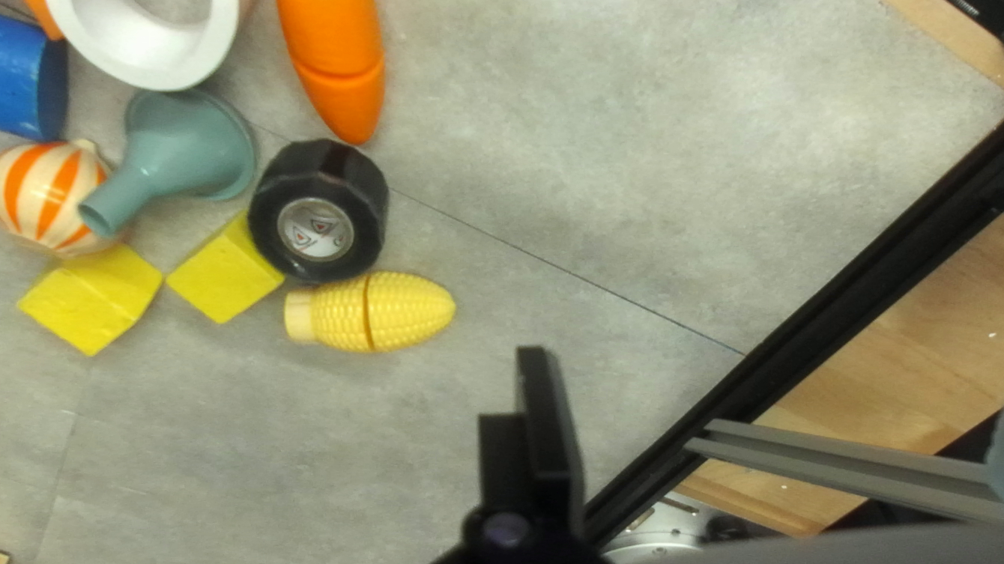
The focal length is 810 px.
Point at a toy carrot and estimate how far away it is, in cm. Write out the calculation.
Location: (341, 50)
Edge pixels: (290, 54), (380, 36)
Apparent span = sqrt((380 - 290)^2 + (54 - 36)^2) = 92 px
Real span: about 3.3 cm
Depth = focal length * real span / apparent span = 810 * 3.3 / 92 = 29.1 cm
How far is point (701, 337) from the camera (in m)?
0.41
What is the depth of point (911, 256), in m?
0.35
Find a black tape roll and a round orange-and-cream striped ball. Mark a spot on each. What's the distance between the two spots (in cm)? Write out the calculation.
Black tape roll: pixel (321, 196), depth: about 32.2 cm
Round orange-and-cream striped ball: pixel (41, 176), depth: about 30.9 cm
Difference in the image plane: about 10.5 cm
Depth difference = 32.2 - 30.9 = 1.3 cm
Total distance = sqrt(difference in the image plane^2 + depth difference^2) = sqrt(10.5^2 + 1.3^2) = 10.6 cm
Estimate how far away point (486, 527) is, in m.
0.11
